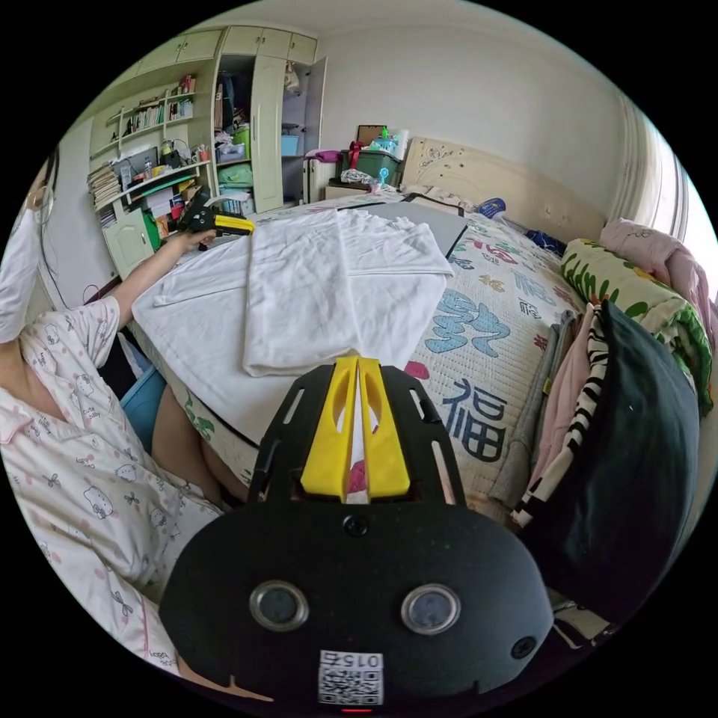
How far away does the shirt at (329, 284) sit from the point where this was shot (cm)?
66.8
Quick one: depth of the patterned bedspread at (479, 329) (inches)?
26.5
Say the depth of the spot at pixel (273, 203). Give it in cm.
446.9
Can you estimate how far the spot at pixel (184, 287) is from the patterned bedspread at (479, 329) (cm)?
116.7
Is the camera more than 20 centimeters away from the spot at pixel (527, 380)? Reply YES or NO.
YES.
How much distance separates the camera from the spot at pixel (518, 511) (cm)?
26.6
